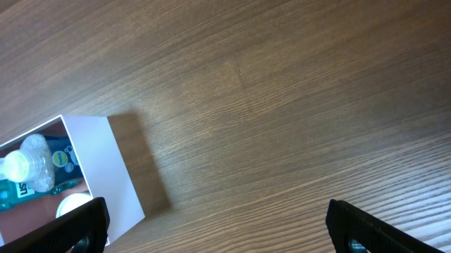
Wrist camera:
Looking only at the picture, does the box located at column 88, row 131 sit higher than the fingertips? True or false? True.
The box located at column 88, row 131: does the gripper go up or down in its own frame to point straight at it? Down.
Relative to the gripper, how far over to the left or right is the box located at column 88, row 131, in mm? Left 207 mm.
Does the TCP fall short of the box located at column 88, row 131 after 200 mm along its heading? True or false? True.
